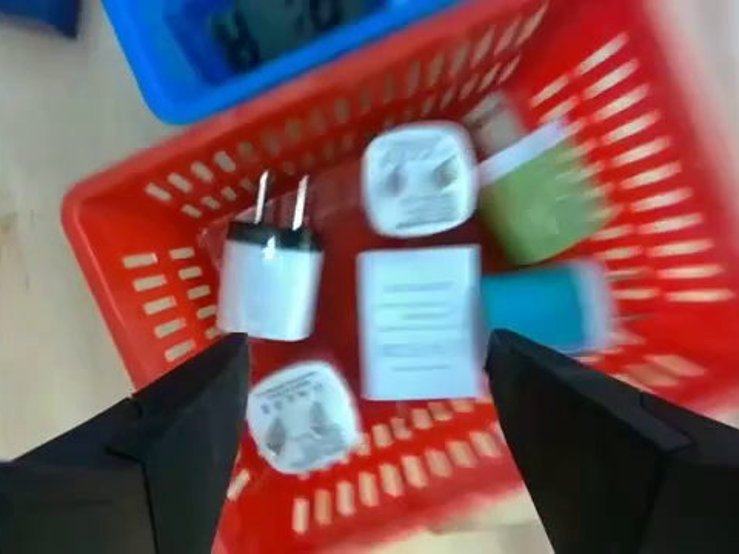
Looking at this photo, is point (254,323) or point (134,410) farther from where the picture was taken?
Point (254,323).

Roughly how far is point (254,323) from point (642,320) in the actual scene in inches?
Approx. 4.7 in.

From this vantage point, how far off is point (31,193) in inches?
Approx. 7.0 in.

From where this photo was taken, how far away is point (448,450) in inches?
Approx. 5.8 in.

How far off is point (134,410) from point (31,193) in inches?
Approx. 6.0 in.

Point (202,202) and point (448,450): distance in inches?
Approx. 4.3 in.

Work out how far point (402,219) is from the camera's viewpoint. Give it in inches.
Approx. 5.6 in.

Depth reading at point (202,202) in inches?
Approx. 6.3 in.

